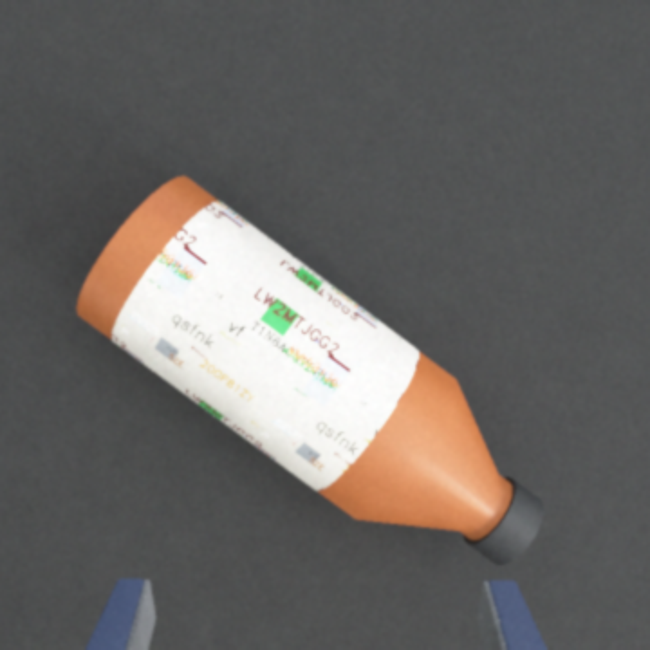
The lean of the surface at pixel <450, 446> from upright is 56°.
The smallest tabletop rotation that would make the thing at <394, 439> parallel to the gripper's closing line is 36°.
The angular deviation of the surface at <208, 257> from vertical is 68°.
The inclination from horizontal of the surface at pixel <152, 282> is 10°.
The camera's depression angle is 85°.
